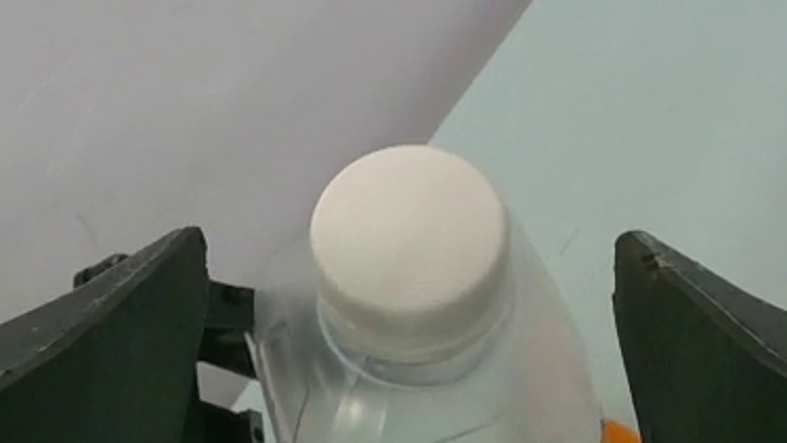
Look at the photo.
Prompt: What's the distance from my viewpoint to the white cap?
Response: 16.5cm

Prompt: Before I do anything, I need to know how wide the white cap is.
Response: 3.9cm

